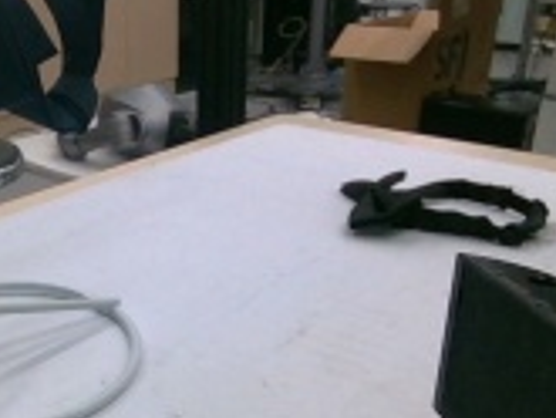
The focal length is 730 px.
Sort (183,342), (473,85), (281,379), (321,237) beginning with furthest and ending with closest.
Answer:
(473,85) → (321,237) → (183,342) → (281,379)

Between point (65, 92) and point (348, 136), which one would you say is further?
point (348, 136)

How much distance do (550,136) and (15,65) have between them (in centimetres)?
208.1

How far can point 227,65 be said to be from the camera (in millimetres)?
1649

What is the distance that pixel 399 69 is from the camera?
236.7 cm

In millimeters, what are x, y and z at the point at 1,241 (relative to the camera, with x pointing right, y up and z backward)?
(-179, -20, -453)

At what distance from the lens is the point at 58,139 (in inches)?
107.35

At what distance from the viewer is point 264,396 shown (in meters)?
0.317

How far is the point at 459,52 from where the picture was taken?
2522 mm

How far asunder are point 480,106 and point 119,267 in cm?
200.1

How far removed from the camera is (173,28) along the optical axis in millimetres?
3714

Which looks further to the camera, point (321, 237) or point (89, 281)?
point (321, 237)

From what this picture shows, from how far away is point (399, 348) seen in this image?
363 mm

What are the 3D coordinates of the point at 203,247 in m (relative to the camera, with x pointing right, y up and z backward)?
(-0.047, -0.024, -0.461)

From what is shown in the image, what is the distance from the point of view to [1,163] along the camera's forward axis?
53.26 inches

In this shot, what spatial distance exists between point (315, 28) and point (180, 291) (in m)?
3.511

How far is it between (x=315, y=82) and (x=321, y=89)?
0.047m

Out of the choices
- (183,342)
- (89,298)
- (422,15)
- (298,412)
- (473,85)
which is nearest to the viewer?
(298,412)

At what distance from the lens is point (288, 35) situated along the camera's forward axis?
3902 millimetres

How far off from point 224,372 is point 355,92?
2.211 meters

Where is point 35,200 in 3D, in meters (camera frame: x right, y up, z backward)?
(-0.199, 0.008, -0.581)

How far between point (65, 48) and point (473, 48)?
2454 millimetres

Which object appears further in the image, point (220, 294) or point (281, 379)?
point (220, 294)
